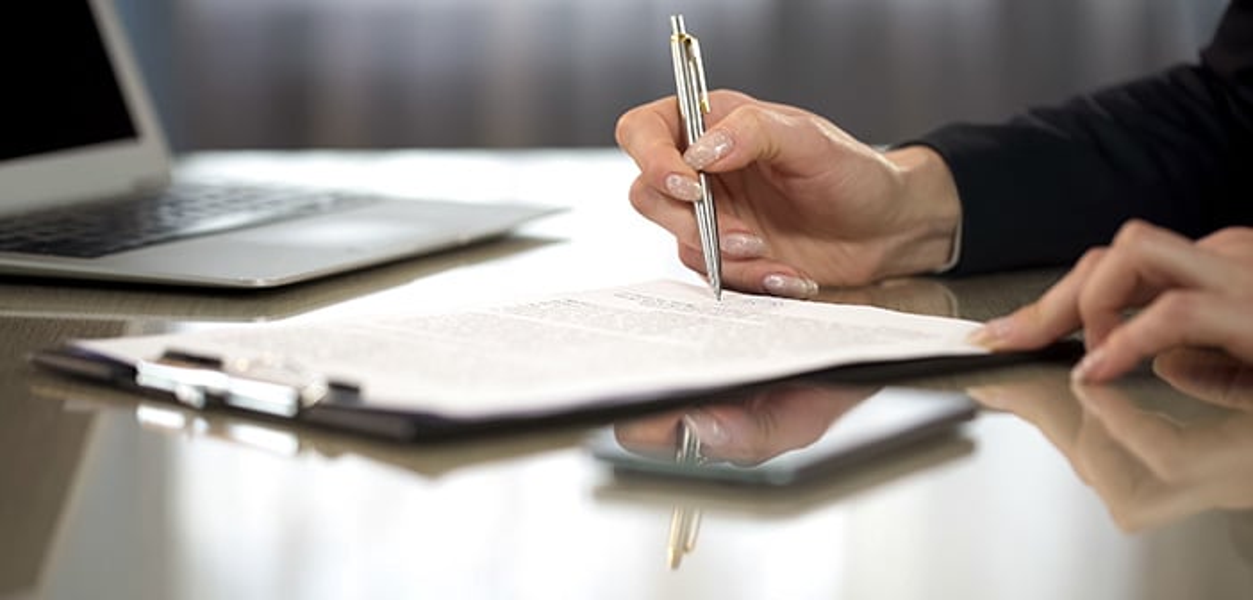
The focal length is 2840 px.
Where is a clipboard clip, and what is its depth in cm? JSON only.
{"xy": [234, 383], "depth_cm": 102.7}
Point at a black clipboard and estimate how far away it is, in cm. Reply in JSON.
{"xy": [388, 422], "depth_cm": 98.0}
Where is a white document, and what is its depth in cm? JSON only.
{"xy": [572, 345], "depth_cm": 107.6}
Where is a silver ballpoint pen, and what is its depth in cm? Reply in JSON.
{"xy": [695, 129], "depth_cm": 128.0}
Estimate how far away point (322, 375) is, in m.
1.023
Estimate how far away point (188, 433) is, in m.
1.020
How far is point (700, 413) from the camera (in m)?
1.015
